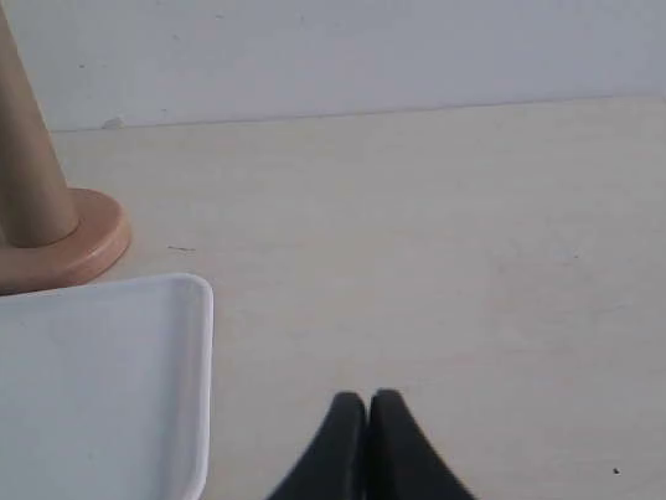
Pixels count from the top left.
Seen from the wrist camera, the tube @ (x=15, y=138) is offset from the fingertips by 0.217 metres left.
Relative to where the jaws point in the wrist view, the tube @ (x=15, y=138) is 0.016 metres up.
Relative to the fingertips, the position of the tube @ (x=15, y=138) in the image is higher.
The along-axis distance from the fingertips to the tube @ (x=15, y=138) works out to 0.287 metres.
